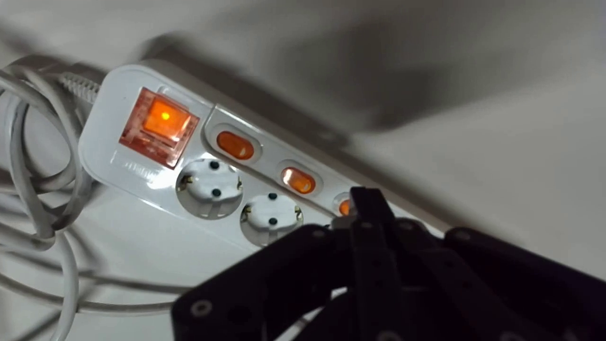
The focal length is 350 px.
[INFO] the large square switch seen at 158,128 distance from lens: 7.6 in
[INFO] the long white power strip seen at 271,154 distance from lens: 8.0 in
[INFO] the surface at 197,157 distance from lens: 7.8 in
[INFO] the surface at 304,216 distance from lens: 8.6 in
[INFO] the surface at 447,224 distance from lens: 10.0 in
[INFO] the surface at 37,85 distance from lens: 7.7 in
